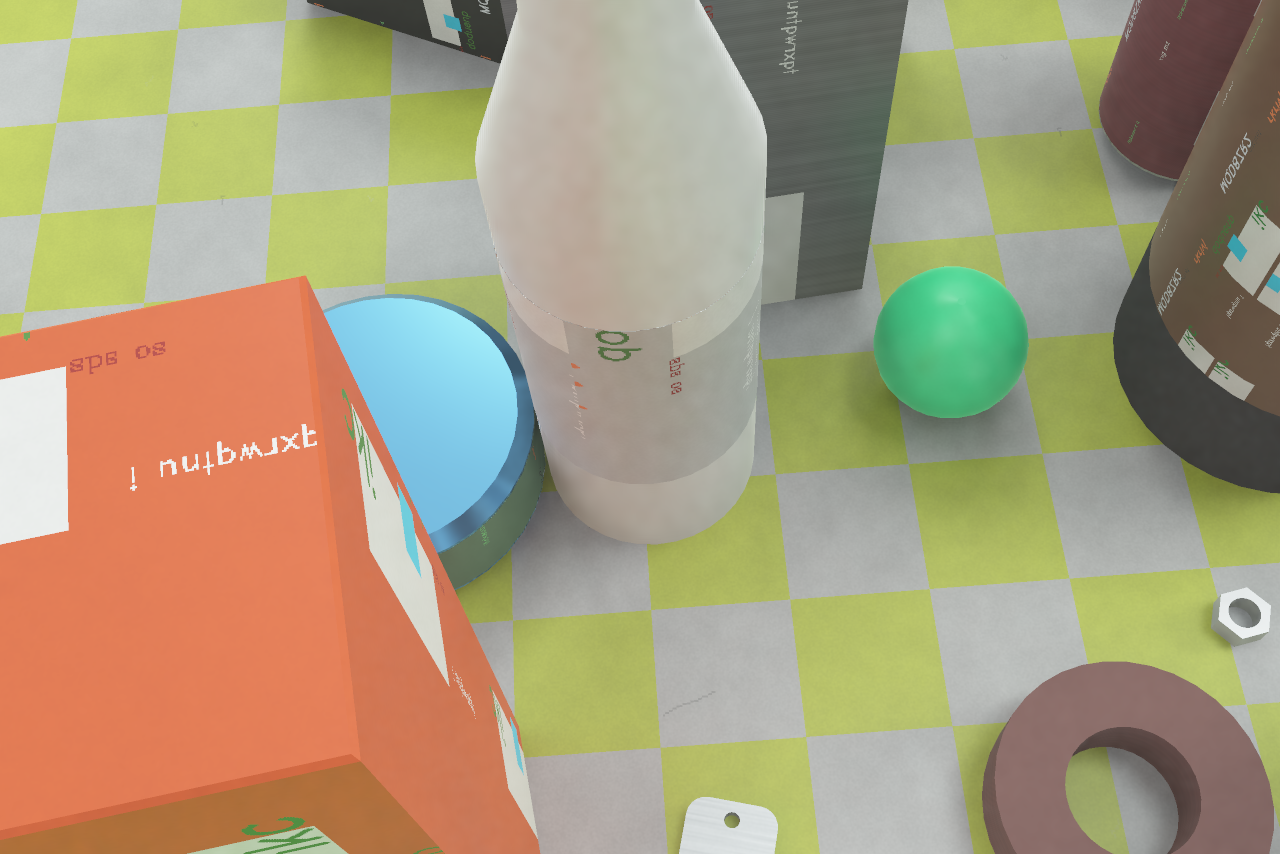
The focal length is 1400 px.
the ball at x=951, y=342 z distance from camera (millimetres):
374
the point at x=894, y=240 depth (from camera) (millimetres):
438
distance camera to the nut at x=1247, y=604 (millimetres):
373
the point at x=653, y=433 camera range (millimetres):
334
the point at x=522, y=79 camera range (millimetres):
254
